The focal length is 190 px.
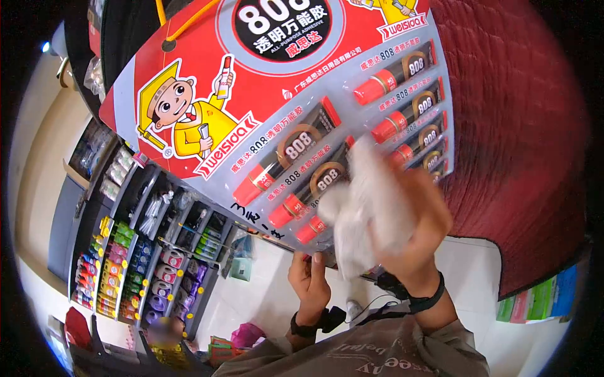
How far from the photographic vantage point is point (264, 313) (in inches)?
60.03

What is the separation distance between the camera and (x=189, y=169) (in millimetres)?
127

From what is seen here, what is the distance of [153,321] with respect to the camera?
1.313 meters

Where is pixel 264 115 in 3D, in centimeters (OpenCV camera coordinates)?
(-2.8, -5.6, 13.1)

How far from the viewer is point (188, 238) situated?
202.0cm

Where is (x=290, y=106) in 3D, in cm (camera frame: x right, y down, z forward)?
(-0.9, -6.4, 13.3)

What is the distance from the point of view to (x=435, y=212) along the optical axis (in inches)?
4.87

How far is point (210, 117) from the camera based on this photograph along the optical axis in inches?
4.48

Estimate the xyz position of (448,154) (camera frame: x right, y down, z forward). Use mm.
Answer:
(211, -56, 219)

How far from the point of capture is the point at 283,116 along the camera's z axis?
5.34 inches

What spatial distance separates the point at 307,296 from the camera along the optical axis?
0.831ft

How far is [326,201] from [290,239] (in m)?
0.067

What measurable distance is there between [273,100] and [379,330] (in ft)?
1.407

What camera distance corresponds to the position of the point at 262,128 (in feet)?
0.444

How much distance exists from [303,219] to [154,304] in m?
2.320
